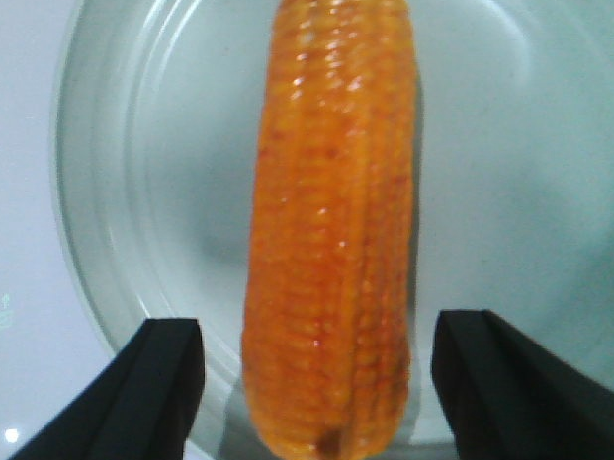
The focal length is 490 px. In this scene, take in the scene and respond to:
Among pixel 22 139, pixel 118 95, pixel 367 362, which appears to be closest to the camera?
pixel 367 362

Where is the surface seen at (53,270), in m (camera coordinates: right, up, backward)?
(-0.104, -0.017, -0.201)

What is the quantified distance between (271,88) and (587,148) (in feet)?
0.28

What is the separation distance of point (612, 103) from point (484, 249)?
49 mm

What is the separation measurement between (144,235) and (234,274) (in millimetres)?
35

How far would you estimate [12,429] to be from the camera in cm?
21.9

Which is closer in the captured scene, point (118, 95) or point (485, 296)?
point (485, 296)

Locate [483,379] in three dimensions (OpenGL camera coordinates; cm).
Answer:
(3.1, -2.6, -8.6)

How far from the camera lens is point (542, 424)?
0.07 m

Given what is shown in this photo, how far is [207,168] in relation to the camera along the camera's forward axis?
16.4 centimetres

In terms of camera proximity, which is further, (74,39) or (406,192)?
(74,39)

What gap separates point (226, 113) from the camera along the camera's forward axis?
0.16m

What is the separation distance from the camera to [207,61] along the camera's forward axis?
0.16 meters

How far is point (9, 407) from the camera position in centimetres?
21.8

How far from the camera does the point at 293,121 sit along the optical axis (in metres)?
0.11

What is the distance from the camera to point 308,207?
114 mm

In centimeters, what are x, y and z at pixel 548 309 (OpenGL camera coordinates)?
(6.6, -2.2, -13.5)

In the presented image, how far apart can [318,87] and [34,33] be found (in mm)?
142

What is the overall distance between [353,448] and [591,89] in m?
0.11

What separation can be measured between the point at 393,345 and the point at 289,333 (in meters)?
0.03

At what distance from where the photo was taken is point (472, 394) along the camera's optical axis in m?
0.09

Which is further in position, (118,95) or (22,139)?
(22,139)

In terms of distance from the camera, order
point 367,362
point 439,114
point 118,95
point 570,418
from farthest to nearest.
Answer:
1. point 118,95
2. point 439,114
3. point 367,362
4. point 570,418
